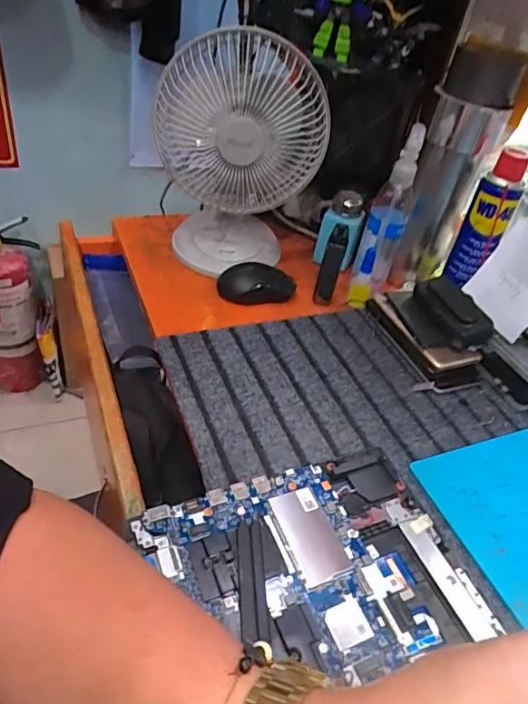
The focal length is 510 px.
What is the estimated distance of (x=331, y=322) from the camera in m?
0.659

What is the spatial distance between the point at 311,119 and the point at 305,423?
0.376m

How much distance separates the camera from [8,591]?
26.2cm

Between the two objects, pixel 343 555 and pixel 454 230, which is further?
pixel 454 230

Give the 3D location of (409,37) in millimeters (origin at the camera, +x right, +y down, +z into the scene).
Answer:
(201, -435, 706)

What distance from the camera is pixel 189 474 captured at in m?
0.553

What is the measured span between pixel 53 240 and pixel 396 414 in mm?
1342

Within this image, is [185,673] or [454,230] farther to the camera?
[454,230]

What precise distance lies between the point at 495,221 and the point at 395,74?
0.275 meters

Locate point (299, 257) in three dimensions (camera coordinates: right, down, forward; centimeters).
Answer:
(5.5, -14.7, 78.9)

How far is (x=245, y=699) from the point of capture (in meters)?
0.204

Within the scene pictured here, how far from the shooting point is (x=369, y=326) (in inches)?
25.77

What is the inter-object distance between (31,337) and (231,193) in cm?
99.1

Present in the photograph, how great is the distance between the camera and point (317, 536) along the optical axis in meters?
0.409

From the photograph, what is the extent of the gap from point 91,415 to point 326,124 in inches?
44.91

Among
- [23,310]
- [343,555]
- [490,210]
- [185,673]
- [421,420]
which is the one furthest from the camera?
[23,310]

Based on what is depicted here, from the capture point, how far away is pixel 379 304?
0.663 m

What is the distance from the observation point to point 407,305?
642mm

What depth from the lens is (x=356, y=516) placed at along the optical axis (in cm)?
43.3

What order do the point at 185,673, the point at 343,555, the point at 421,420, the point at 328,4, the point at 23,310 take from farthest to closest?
the point at 23,310, the point at 328,4, the point at 421,420, the point at 343,555, the point at 185,673

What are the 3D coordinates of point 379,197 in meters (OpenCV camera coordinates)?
(0.153, -0.204, 0.674)

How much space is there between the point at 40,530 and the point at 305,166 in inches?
20.62

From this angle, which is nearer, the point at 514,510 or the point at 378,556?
the point at 378,556
